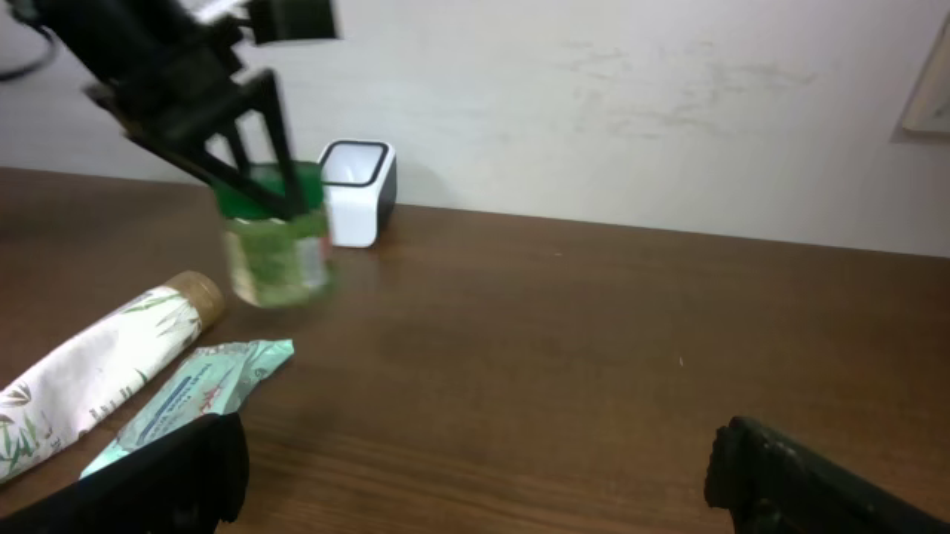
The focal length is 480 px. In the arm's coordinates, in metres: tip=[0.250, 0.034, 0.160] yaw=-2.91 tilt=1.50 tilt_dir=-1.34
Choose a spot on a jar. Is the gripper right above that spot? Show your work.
Jar: at (278, 249)
Going straight down, the gripper lands: below the image
Offset right in the image ≈ -0.120 m
Offset up in the image ≈ 0.195 m
Image right, in the arm's axes = (cos(yaw), sin(yaw)) = (cos(-2.91), sin(-2.91)) = (-0.973, -0.230)
Image up, in the arm's axes = (-sin(yaw), cos(yaw)) = (0.230, -0.973)
Move = offset right × image right + offset up × image up = -0.120 × (-0.973, -0.230) + 0.195 × (0.230, -0.973) = (0.162, -0.162) m
New position = tip + move = (0.250, 0.034) + (0.162, -0.162) = (0.412, -0.128) m
Distance to move = √(0.162² + (-0.162)²) = 0.229 m
Lined up (within 0.02 m)? 0.229 ≥ 0.02, so no
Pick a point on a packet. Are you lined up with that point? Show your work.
Packet: at (218, 373)
Going straight down, the gripper lands: below the image
Offset right in the image ≈ -0.159 m
Offset up in the image ≈ 0.164 m
Image right, in the arm's axes = (cos(yaw), sin(yaw)) = (cos(-2.91), sin(-2.91)) = (-0.973, -0.230)
Image up, in the arm's axes = (-sin(yaw), cos(yaw)) = (0.230, -0.973)
Move = offset right × image right + offset up × image up = -0.159 × (-0.973, -0.230) + 0.164 × (0.230, -0.973) = (0.192, -0.123) m
New position = tip + move = (0.250, 0.034) + (0.192, -0.123) = (0.442, -0.089) m
Distance to move = √(0.192² + (-0.123)²) = 0.228 m
Lined up (within 0.02 m)? 0.228 ≥ 0.02, so no
